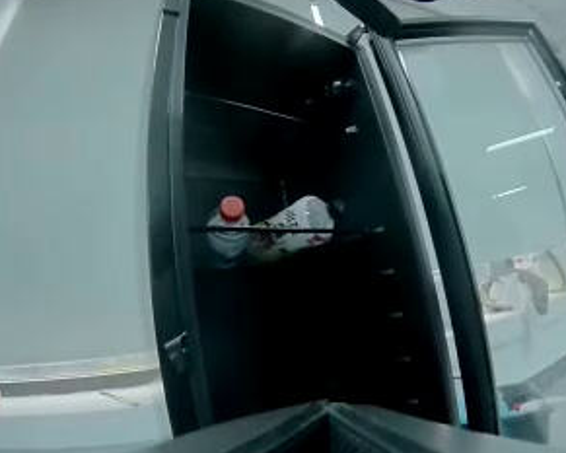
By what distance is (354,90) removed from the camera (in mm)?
527

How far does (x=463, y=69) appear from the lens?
482 mm

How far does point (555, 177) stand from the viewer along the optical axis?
0.413m

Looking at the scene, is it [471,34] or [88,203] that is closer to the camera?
[471,34]

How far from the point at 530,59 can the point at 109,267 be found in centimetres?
133.8

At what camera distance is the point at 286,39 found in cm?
48.8

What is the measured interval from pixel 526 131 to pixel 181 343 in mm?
649

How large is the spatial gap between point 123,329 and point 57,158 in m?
0.741

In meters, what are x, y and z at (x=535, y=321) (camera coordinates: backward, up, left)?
(-0.363, -0.152, -0.416)

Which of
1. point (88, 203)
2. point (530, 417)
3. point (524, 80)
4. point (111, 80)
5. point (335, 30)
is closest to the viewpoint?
point (530, 417)

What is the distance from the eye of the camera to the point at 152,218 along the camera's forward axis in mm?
251

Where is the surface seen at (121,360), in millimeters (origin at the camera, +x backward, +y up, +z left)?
(-882, -439, 557)

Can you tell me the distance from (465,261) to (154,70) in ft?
1.498

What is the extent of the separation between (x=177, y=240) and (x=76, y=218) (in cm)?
101.5

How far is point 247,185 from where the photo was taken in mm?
694

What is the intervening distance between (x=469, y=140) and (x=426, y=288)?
0.271 metres

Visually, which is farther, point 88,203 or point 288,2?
point 288,2

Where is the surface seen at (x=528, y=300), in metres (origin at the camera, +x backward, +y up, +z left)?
(-0.368, -0.114, -0.396)

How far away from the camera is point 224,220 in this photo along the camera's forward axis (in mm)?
396

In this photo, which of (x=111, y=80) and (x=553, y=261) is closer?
(x=553, y=261)

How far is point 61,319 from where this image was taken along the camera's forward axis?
2.900ft

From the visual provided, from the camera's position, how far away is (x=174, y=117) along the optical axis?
0.952 feet

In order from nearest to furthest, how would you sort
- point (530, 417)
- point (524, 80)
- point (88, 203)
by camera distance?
point (530, 417), point (524, 80), point (88, 203)
